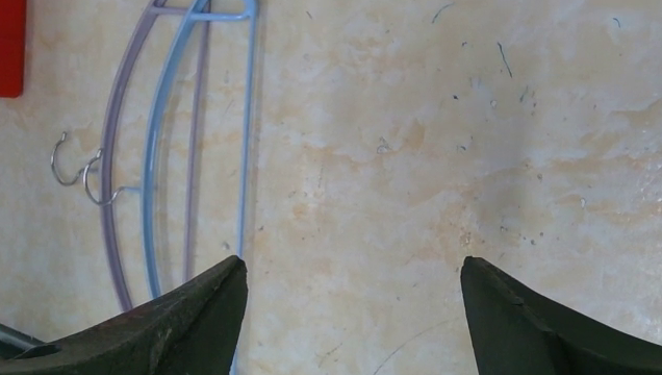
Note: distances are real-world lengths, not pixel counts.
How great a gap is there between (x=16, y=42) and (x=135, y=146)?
19.5cm

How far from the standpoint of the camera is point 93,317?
0.498 metres

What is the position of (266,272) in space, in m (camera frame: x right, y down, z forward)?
(-0.053, 0.072, 0.385)

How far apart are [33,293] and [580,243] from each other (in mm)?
579

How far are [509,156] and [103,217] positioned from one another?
1.310ft

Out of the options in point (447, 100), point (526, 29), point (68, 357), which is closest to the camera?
point (68, 357)

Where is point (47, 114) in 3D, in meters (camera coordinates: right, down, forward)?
(-0.303, -0.078, 0.510)

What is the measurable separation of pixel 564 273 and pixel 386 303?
12.7 cm

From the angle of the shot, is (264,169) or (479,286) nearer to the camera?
(479,286)

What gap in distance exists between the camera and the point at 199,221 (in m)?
0.417

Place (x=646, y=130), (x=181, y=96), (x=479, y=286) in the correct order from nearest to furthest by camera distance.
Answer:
(x=479, y=286) → (x=646, y=130) → (x=181, y=96)

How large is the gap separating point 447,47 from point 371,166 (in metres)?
0.098

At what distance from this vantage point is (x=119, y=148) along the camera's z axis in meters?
0.461

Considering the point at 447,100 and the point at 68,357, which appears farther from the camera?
the point at 447,100

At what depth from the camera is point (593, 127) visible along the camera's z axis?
0.862 feet

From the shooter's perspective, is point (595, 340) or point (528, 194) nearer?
point (595, 340)

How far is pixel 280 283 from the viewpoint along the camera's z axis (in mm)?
380

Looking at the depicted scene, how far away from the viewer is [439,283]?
0.314 m

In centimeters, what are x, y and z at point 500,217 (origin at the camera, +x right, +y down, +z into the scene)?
(11.3, 2.0, 29.2)

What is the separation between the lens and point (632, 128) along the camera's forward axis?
9.95 inches

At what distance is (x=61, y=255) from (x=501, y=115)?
482mm

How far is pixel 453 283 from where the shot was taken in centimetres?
31.0

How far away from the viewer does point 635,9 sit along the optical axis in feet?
0.817
